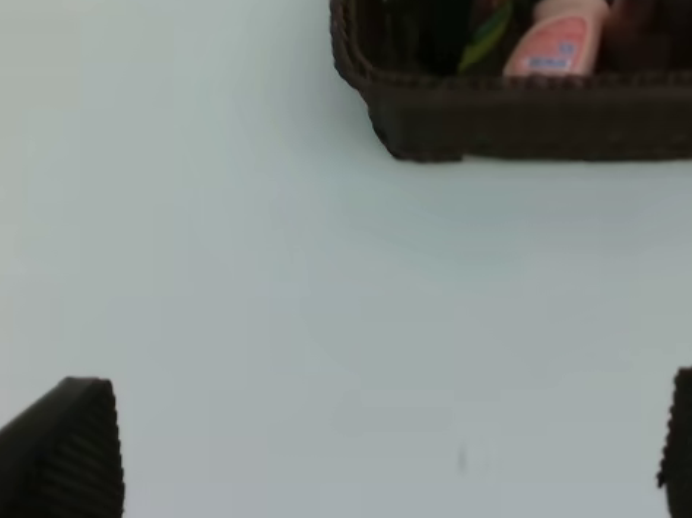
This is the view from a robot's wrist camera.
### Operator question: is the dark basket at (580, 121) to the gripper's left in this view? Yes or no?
No

